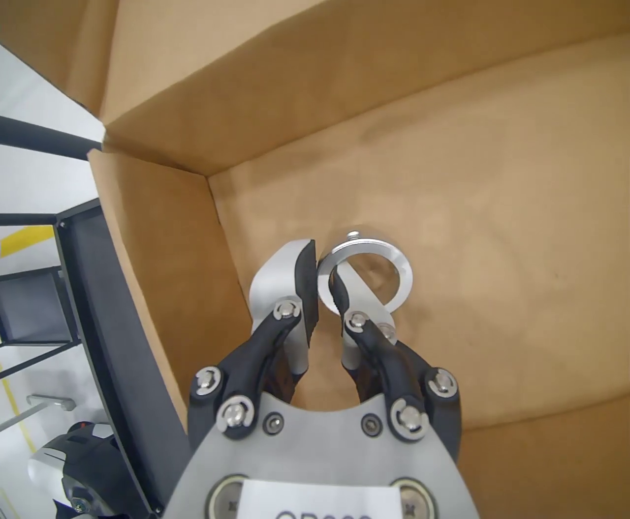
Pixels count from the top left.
Question: Which lies at the greater depth: the spot at pixel (434, 382) or the spot at pixel (207, 215)?
Answer: the spot at pixel (207, 215)

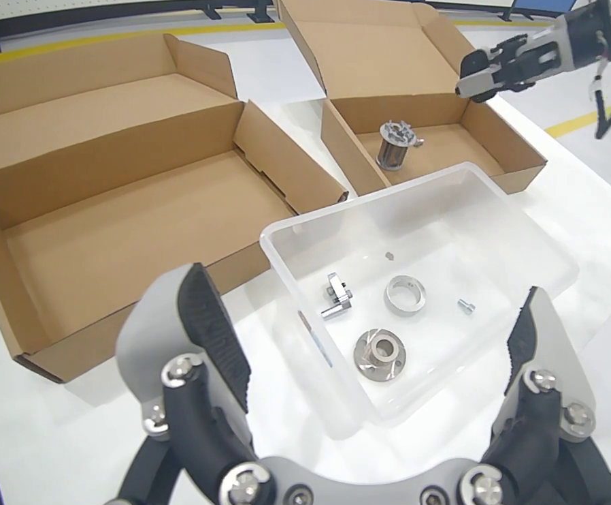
Question: Which lies at the greater depth: the spot at pixel (157, 357) or the flanged hub at (382, 354)?
Answer: the flanged hub at (382, 354)

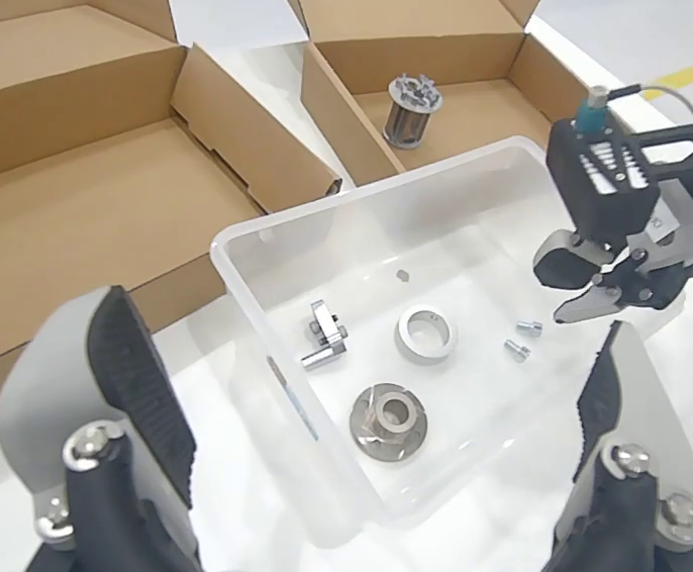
Question: Which lies at the greater depth: the metal flange at (388, 421) or the spot at pixel (488, 301)?
Answer: the spot at pixel (488, 301)

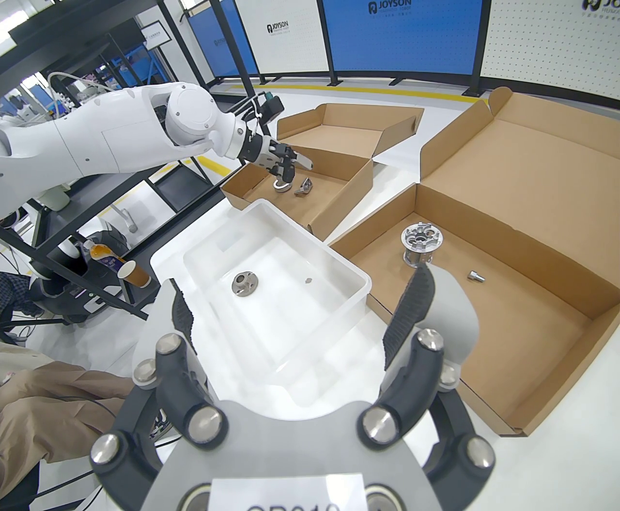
Question: Which lies at the greater depth: the spot at pixel (389, 306) or the spot at pixel (438, 217)?
Answer: the spot at pixel (438, 217)

